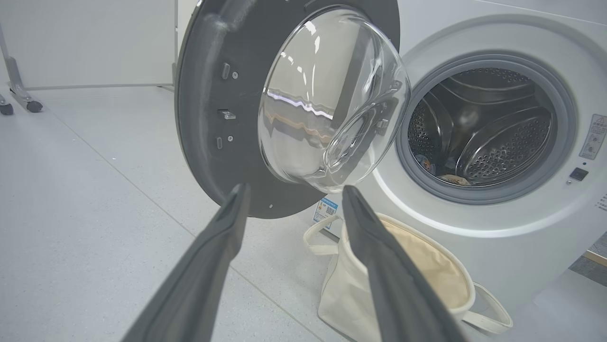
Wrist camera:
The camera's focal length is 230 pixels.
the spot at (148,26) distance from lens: 1.609 metres
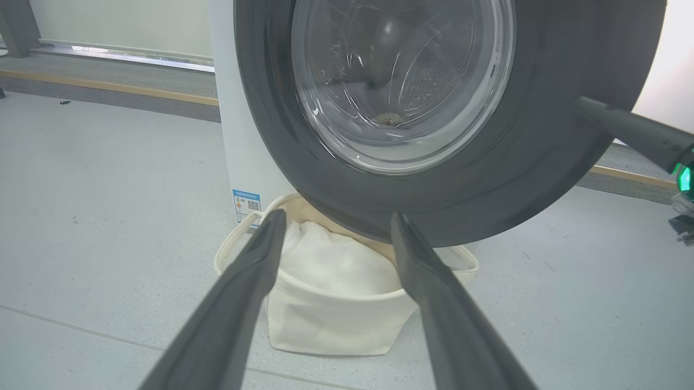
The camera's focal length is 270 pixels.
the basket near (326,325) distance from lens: 0.420 metres
